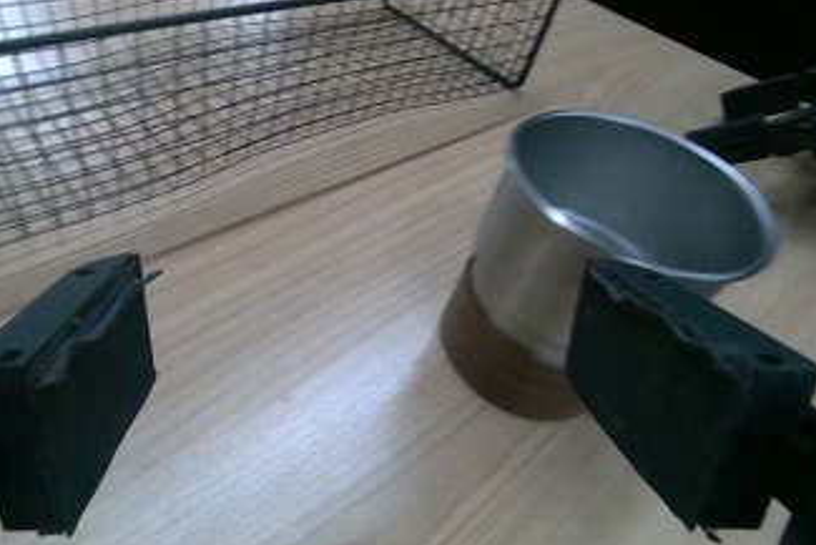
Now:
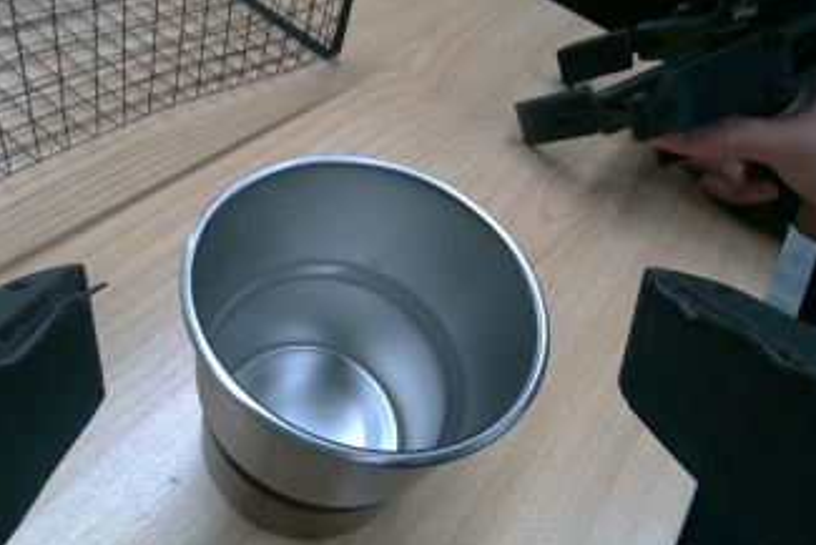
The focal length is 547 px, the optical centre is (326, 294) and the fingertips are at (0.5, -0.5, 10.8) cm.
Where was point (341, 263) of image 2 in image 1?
[571, 207]
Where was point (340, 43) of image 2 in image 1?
[525, 77]
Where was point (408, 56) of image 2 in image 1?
[579, 92]
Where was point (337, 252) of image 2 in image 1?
[570, 199]
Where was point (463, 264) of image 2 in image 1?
[684, 200]
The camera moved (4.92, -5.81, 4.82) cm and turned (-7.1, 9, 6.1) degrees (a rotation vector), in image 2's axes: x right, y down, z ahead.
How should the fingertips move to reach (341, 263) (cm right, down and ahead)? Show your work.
Same point in image 1: (571, 207)
Lens distortion: small
With the camera's turn undone = (571, 207) rotated by (7.1, -9, -6.1) degrees = (466, 122)
Parallax in y = 122 − 263 = -141 px
Pixels from centre = 122 − 294 = -172 px
Depth = (focal length × move down − pixels from centre × move ahead) ÷ parallax = (547 × (-5.81) − (-172) × 4.82) ÷ (-141) = (-3178.07 − (-829.04)) ÷ (-141) = -2349.03 ÷ (-141) = 16.7 cm
Right of the camera = (x − centre x) × depth ÷ focal length = (341 − 326) × 16.7 ÷ 547 = 0.5 cm
Down from the camera = (y − centre y) × depth ÷ focal length = (263 − 294) × 16.7 ÷ 547 = -0.9 cm
From the fingertips = (right, down, depth) − fingertips = (0.5, -0.9, 16.7) − (0.5, -0.5, 10.8) = (0.0, -0.4, 5.9) cm
If I closed now, would that point be between the fingertips? no
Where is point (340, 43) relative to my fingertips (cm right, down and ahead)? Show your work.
Same point in image 1: (525, 77)
Lens distortion: small
With the camera's turn undone = (525, 77) rotated by (7.1, -9, -6.1) degrees = (413, -11)
Parallax in x = 413 − 340 = 73 px
Pixels from centre = 413 − 326 = 87 px
Depth = (focal length × move right − pixels from centre × move ahead) ÷ parallax = (547 × 4.92 − 87 × 4.82) ÷ 73 = (2691.24 − 419.34) ÷ 73 = 2271.9 ÷ 73 = 31.1 cm
Right of the camera = (x − centre x) × depth ÷ focal length = (340 − 326) × 31.1 ÷ 547 = 0.8 cm
Down from the camera = (y − centre y) × depth ÷ focal length = (43 − 294) × 31.1 ÷ 547 = -14.3 cm
From the fingertips = (right, down, depth) − fingertips = (0.8, -14.3, 31.1) − (0.5, -0.5, 10.8) = (0.3, -13.8, 20.3) cm
If I closed now, would that point be between the fingertips? no
